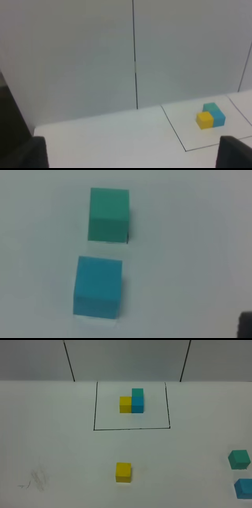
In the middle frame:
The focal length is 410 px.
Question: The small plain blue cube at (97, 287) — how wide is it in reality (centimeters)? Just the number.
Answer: 4.1

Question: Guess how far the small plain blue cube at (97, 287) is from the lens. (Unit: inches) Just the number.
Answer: 14.1

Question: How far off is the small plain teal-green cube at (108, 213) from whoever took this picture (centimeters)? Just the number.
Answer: 41.0

